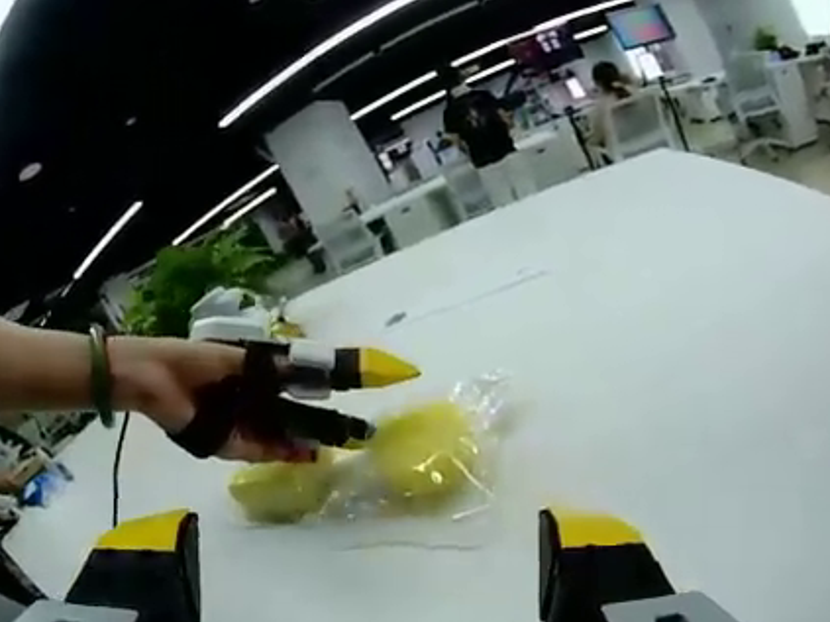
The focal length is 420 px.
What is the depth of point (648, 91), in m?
1.839
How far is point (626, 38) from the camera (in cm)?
218.7
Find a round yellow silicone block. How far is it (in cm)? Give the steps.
Pixel: (424, 450)
Opposite edges: (381, 476), (474, 438)
Apparent size = sqrt((474 - 381)**2 + (476 - 438)**2) = 100 px
Real size ~ 7.1 cm
Distance from the camera = focal length * real size / apparent size = 420 * 7.1 / 100 = 29.8 cm
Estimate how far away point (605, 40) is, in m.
4.257
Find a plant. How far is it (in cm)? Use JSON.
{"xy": [232, 261], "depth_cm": 88.9}
